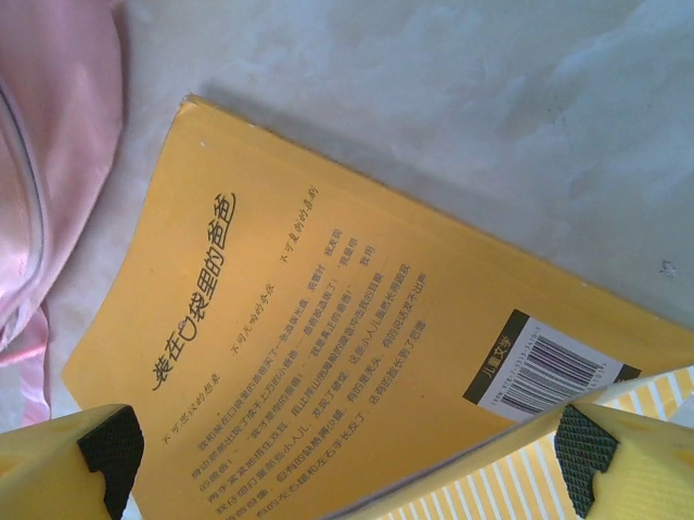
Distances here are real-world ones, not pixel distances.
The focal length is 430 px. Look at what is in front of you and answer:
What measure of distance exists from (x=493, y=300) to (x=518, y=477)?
0.205ft

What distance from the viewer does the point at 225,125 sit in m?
0.187

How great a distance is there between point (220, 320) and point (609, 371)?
159 millimetres

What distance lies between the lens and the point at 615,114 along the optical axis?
12.9 centimetres

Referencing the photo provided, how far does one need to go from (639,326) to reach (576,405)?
67 mm

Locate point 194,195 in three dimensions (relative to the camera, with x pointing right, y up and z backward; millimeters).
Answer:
(-72, 32, -200)

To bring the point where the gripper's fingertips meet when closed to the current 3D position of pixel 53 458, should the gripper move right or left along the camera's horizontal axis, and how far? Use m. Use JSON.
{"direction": "left", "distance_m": 0.048}

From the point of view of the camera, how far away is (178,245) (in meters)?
0.208

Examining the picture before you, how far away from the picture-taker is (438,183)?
0.155m

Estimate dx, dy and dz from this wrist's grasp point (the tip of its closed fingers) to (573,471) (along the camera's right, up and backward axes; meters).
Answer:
(0.046, -0.008, 0.005)

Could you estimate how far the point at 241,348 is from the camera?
0.197 m

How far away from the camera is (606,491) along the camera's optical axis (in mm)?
77

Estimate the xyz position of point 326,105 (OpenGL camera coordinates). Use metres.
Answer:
(-0.008, 0.063, -0.168)

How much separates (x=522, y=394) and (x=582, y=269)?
0.049 meters

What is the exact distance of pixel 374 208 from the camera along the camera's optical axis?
16.5 centimetres

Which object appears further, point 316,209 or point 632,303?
point 316,209

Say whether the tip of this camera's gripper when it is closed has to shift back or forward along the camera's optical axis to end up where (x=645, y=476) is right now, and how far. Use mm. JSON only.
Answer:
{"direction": "back", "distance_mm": 26}

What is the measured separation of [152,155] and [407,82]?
0.132 m

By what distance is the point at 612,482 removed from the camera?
0.248 feet

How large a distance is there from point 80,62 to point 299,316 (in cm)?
16.3

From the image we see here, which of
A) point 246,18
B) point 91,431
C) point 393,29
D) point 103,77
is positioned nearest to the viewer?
point 91,431

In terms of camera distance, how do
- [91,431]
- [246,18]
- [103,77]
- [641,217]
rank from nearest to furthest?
[91,431] → [641,217] → [246,18] → [103,77]

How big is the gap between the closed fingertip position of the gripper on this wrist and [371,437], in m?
0.090

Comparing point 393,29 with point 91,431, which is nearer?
point 91,431

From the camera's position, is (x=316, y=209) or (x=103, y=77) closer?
(x=316, y=209)

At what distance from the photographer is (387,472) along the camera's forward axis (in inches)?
6.81

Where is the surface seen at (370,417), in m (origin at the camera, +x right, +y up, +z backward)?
(0.009, -0.063, -0.175)
